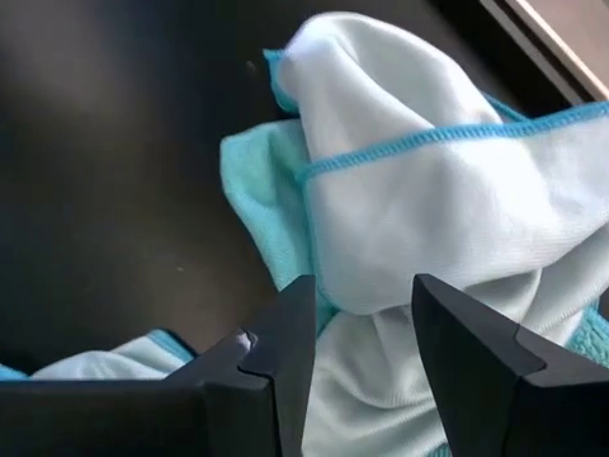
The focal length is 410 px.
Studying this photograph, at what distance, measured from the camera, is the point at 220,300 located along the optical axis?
216 millimetres

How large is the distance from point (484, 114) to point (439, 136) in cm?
5.4

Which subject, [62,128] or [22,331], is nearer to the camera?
[22,331]

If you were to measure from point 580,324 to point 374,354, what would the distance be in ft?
0.338

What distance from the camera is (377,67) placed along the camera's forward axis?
0.212 metres

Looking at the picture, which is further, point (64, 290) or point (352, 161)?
point (64, 290)

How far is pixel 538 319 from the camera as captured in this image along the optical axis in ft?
0.515

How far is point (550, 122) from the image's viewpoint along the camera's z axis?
0.148 m

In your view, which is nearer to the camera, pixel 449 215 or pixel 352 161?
pixel 449 215

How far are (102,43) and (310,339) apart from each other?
25.6 centimetres

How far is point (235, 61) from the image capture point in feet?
0.836

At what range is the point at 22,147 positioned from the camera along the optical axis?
0.248 m

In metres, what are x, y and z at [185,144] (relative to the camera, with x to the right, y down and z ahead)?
(-0.067, -0.048, 0.241)

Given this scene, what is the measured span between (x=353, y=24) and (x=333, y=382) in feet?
0.591

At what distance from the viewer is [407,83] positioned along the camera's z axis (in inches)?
7.94

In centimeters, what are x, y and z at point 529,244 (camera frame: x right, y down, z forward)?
(7.8, 0.6, 13.8)

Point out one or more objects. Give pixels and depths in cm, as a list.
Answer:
- pale cloth (464,191): 14.5 cm

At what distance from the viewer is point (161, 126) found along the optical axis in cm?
24.6
